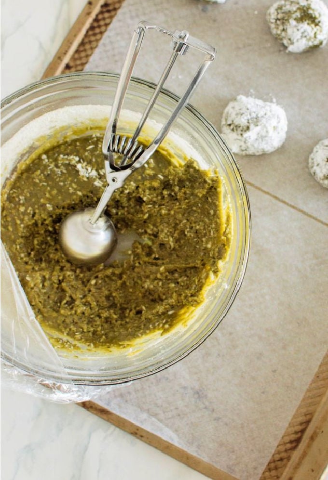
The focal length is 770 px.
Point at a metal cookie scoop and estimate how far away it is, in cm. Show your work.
Location: (125, 152)
Edges: (75, 262), (179, 32)
Apparent size = √((179 − 75)² + (262 − 32)²) = 252 px
True size ≈ 18.5 cm
Distance = focal length × true size ÷ apparent size = 770 × 18.5 ÷ 252 = 56.5 cm
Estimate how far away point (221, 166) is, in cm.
60.1
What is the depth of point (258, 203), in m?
0.66
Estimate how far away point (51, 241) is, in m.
0.64
